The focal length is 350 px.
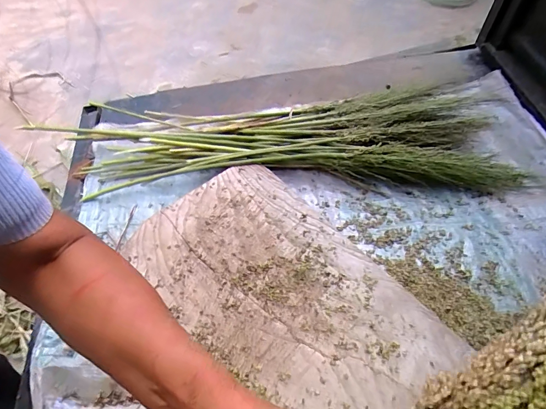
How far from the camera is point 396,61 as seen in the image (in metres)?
0.888

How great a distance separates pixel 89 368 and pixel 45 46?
2279mm

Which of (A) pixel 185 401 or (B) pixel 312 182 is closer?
(A) pixel 185 401

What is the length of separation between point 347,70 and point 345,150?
308 millimetres

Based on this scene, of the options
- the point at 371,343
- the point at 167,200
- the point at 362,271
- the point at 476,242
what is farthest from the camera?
the point at 167,200

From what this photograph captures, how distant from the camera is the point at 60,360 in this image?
19.33 inches

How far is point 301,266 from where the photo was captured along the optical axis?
538 millimetres

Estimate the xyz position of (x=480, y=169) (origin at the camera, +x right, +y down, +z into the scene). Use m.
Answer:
(0.369, -0.064, 0.646)

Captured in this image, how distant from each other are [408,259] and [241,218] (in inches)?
11.13

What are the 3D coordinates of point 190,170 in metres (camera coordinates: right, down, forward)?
(-0.160, -0.066, 0.673)

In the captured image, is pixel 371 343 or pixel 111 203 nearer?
pixel 371 343

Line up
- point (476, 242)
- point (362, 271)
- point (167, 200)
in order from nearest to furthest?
point (362, 271) → point (476, 242) → point (167, 200)

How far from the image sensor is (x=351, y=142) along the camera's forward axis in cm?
66.3

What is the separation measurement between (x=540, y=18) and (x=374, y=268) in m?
0.723

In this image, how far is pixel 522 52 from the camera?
83.7 cm

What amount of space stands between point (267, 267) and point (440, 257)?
28.8 centimetres

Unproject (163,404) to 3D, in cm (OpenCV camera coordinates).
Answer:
(-7.6, 13.9, 24.1)

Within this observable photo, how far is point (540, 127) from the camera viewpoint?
726 millimetres

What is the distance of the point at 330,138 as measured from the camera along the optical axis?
0.675 meters

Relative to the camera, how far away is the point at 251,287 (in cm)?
52.1

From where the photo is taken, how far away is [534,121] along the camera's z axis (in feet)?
2.405

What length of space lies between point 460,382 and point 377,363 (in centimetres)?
27.7
